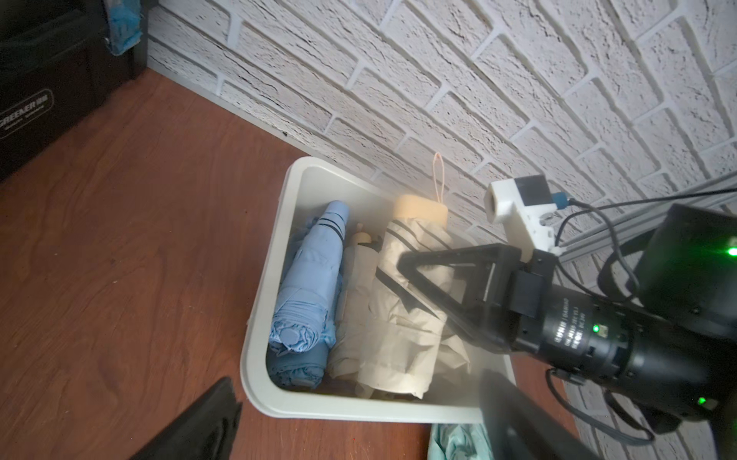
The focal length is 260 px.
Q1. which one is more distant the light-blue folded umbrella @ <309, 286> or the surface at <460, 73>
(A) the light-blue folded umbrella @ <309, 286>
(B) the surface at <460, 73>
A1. B

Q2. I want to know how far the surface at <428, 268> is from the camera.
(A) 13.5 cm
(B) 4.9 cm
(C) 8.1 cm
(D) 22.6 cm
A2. D

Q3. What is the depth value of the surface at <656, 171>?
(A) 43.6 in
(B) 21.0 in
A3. B

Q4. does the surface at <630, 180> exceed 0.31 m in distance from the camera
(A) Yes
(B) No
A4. A

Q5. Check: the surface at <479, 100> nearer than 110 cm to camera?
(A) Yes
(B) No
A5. A

